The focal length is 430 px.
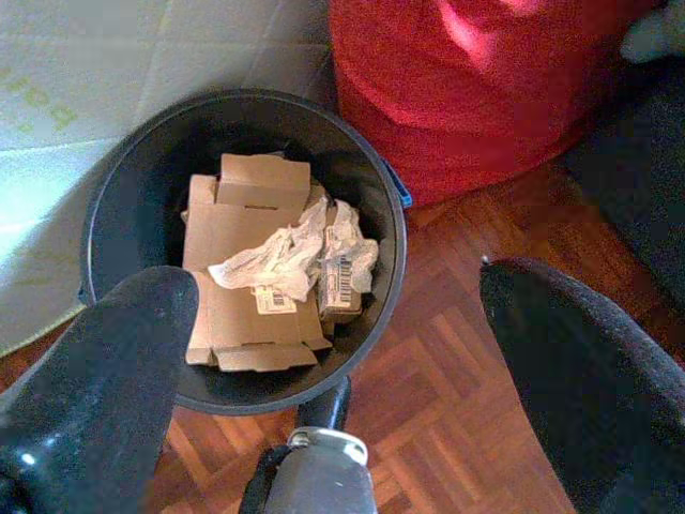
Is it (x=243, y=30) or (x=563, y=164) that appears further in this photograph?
(x=563, y=164)

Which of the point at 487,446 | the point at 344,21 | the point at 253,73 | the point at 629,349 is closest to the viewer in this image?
the point at 629,349

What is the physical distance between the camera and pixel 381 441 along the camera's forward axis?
619mm

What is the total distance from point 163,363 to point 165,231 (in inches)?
17.65

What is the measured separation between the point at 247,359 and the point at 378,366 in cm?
25.2

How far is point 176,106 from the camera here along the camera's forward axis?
1.410 ft

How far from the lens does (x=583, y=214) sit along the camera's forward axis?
0.673m

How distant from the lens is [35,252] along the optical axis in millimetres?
501

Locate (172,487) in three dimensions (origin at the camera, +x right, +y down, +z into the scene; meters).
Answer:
(-0.242, 0.335, 0.615)

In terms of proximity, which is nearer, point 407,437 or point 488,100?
point 488,100

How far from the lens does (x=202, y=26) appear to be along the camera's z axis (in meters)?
0.366

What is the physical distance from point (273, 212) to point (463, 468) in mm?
441

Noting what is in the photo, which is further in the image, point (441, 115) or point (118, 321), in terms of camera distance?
point (441, 115)

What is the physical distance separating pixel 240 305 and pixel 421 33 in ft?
1.030

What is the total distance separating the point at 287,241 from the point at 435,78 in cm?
23.1

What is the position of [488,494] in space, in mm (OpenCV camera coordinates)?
(202, 334, 597)

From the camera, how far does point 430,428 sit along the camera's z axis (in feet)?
2.022

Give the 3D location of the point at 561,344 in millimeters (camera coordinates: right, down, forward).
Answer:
(38, 16, 74)

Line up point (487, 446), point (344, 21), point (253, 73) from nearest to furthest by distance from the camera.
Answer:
point (344, 21) → point (253, 73) → point (487, 446)

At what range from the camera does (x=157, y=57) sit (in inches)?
14.33

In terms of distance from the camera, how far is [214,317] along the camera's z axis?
45.4 cm

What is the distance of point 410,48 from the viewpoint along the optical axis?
1.084ft

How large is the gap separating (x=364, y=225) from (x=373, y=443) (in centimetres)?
33.5
